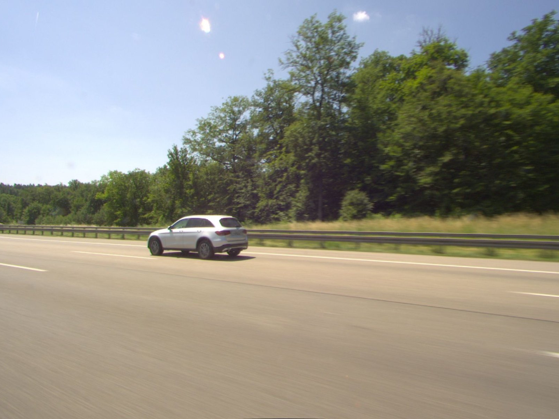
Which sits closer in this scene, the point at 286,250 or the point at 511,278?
the point at 511,278

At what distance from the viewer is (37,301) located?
638cm

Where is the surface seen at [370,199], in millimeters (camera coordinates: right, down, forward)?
(9975, -1068, 37630)

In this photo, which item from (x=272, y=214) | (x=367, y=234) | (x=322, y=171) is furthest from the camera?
(x=272, y=214)

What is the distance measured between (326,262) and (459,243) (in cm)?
647

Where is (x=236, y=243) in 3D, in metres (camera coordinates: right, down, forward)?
(-1.54, 1.16, 12.28)

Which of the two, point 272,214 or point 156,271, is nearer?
point 156,271

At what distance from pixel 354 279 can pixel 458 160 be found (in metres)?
25.9

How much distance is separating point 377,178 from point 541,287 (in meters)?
28.5

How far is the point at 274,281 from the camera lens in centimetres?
842

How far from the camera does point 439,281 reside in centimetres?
853

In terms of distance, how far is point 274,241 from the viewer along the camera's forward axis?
23.8 meters

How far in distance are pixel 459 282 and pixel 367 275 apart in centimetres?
230

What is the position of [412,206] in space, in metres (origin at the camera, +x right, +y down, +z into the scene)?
(12.45, -0.25, 31.99)

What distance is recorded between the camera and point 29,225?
37.5m

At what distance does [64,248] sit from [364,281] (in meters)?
17.0

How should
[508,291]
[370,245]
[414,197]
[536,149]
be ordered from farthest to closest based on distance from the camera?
[414,197]
[536,149]
[370,245]
[508,291]

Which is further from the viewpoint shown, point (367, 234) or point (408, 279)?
point (367, 234)

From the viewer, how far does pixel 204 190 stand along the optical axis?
7183cm

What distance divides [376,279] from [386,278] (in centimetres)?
39

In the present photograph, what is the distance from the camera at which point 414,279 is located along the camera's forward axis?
889 cm

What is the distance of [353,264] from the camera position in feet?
38.9

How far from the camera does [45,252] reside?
52.1 ft
